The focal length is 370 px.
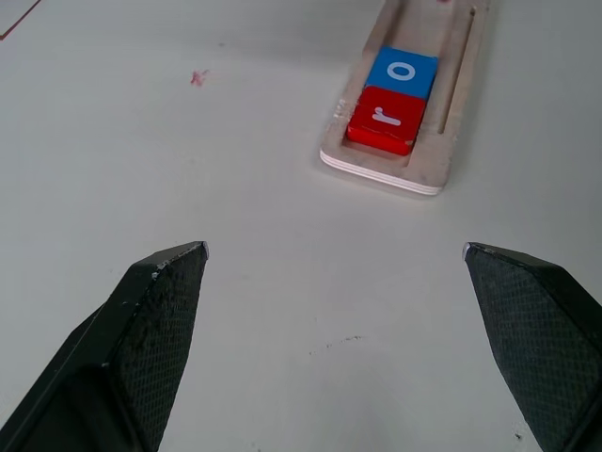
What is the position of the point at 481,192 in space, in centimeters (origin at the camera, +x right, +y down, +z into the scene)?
(8.0, -1.6, 16.6)

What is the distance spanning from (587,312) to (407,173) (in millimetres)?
109

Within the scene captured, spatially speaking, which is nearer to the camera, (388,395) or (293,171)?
(388,395)

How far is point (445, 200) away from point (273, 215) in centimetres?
7.6

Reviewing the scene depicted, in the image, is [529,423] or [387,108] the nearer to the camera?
[529,423]

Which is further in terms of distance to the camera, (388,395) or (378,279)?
(378,279)

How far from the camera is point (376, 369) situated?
5.26 inches

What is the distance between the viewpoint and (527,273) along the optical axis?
0.07 metres

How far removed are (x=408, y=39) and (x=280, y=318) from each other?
6.59 inches

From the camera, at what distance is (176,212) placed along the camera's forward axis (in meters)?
0.16

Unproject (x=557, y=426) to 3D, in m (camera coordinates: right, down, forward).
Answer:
(0.045, 0.035, 0.065)

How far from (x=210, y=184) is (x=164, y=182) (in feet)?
0.07

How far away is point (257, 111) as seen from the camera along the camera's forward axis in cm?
18.8

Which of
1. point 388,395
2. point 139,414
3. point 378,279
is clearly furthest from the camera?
point 378,279

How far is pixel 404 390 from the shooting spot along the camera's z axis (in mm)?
129

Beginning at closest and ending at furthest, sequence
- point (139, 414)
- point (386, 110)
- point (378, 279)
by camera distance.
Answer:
1. point (139, 414)
2. point (378, 279)
3. point (386, 110)

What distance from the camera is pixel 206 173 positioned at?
173 millimetres

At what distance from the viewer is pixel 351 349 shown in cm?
13.8

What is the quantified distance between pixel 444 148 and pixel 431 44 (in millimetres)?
71

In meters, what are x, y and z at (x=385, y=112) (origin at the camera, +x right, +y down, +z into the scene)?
(0.040, -0.055, 0.177)

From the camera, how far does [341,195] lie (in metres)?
0.17

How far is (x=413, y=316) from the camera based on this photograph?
0.14m
